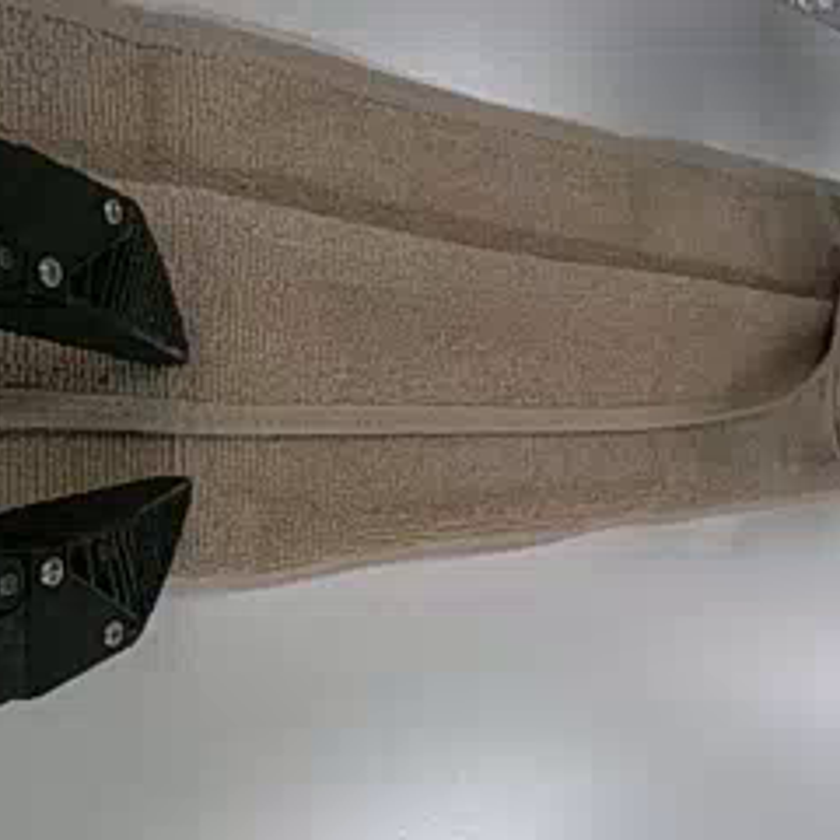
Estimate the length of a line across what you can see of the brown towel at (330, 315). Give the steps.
True size ≈ 16.5 cm
Opposite edges: (281, 580), (375, 74)
Apparent size = sqrt((375 - 281)^2 + (580 - 74)^2) = 515 px
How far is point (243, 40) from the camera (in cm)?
22.3
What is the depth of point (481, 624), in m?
0.283
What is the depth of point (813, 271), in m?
0.383
